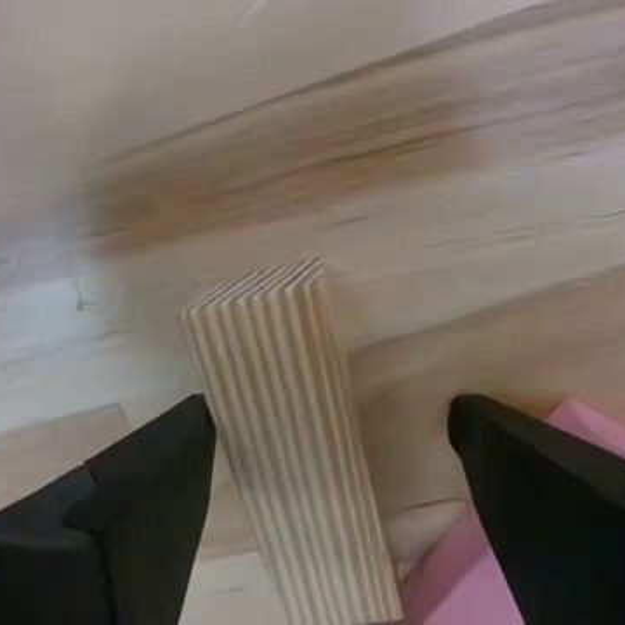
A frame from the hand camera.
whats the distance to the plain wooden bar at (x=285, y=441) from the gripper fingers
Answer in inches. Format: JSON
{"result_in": 0.6}

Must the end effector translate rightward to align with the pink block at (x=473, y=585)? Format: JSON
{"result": true}

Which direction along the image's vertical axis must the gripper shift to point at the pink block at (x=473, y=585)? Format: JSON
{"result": "down"}

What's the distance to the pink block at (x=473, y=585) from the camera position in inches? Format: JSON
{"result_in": 4.1}

